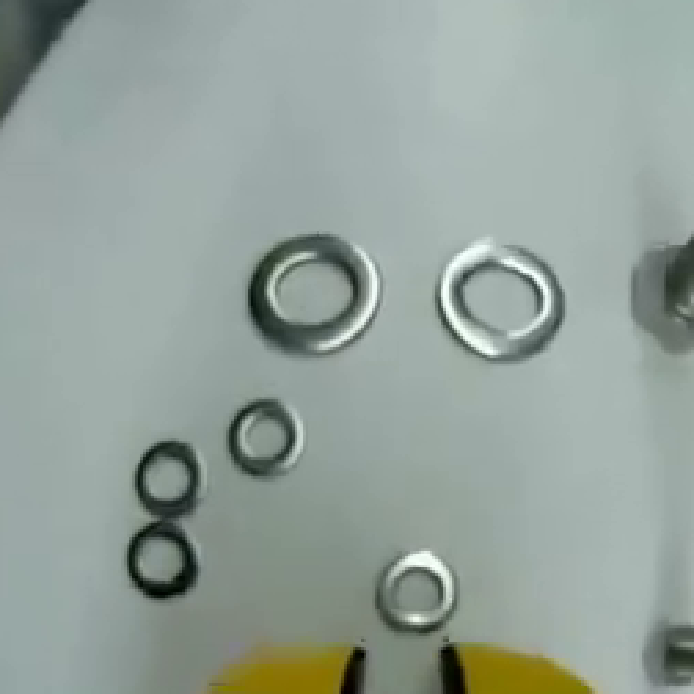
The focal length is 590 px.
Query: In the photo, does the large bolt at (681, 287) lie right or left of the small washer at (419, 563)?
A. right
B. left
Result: A. right
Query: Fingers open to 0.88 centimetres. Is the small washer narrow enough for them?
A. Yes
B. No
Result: B. No
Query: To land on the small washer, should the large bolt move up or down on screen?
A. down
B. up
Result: A. down
